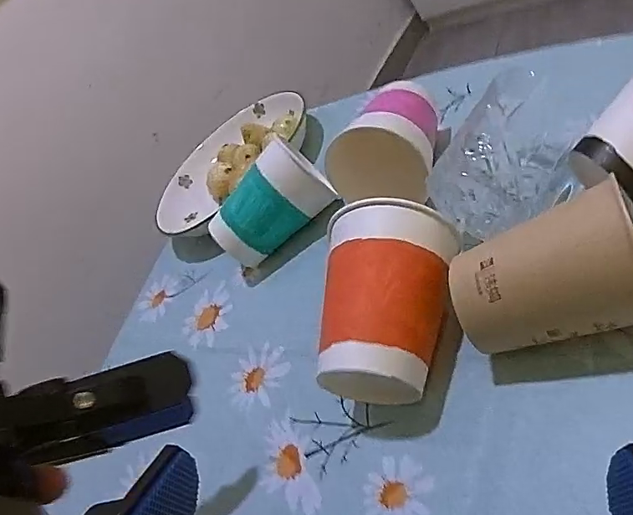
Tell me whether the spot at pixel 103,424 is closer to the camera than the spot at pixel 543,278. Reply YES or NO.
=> YES
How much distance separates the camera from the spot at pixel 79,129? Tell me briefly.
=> Roughly 76.5 cm from the viewpoint.
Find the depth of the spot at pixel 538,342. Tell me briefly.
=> 21.5 cm, roughly.
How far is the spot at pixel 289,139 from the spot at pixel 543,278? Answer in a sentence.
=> I get 33.9 cm.
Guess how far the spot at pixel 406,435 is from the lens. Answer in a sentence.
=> It's about 24.8 cm away.
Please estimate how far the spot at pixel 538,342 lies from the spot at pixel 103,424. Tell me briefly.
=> Around 18.3 cm, point to point.
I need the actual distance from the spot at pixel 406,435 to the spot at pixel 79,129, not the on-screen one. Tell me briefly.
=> Somewhere around 74.4 cm.
